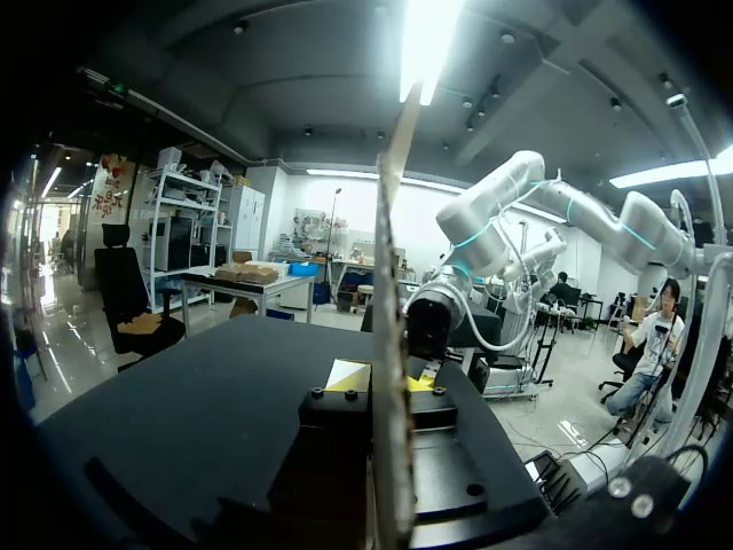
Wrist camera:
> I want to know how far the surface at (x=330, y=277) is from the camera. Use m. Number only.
4.374
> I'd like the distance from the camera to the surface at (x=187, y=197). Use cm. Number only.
228.3
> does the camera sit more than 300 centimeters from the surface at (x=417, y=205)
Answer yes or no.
yes
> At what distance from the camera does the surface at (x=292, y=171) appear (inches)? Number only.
177.6
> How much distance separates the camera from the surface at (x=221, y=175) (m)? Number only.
2.750
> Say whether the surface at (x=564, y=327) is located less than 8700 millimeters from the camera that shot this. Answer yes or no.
yes
